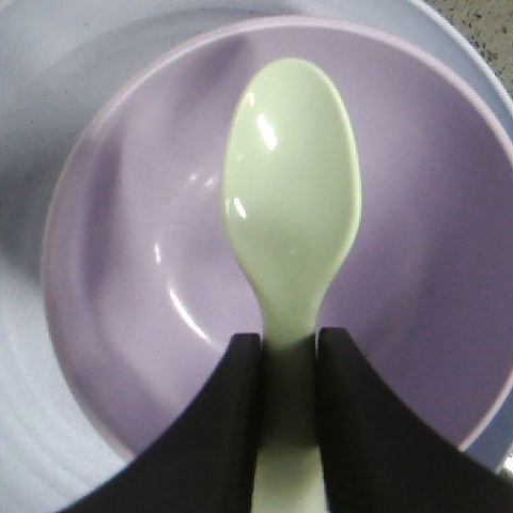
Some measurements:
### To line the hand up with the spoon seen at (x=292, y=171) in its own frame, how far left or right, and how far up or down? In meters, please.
0.001 m right / 0.039 m up

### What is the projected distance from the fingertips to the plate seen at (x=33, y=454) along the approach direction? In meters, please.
0.038 m

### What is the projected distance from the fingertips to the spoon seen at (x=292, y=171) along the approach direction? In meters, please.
0.024 m

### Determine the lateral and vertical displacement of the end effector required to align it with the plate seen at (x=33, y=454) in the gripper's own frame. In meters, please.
0.084 m left / 0.061 m down

